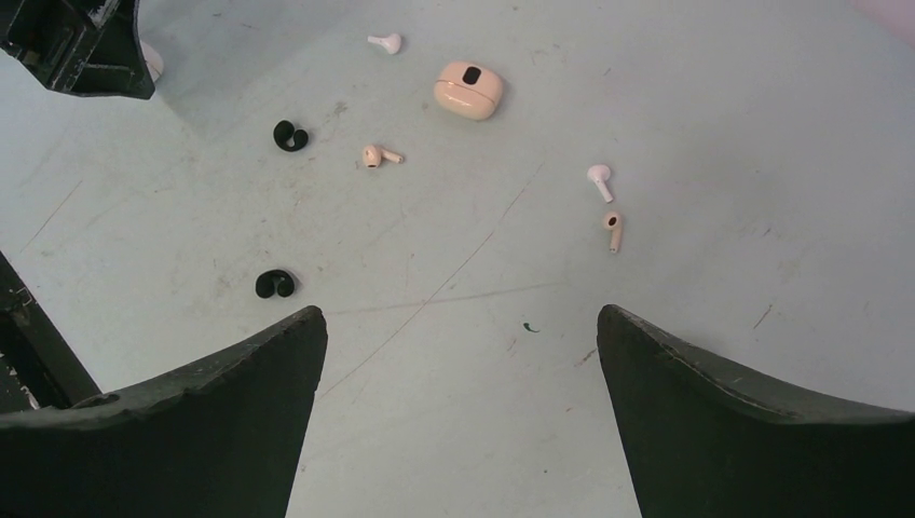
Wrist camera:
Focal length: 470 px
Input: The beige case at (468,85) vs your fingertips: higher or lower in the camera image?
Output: The beige case at (468,85) is higher in the camera image.
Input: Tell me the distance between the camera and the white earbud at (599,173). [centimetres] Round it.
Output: Estimated at 37 cm.
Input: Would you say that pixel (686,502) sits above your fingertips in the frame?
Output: No.
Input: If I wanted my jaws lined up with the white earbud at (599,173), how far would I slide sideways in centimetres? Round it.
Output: I'd say 11 cm to the right.
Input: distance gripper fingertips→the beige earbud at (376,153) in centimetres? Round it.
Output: 25 cm, roughly.
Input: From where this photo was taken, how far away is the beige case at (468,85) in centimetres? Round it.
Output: Roughly 37 cm from the viewpoint.
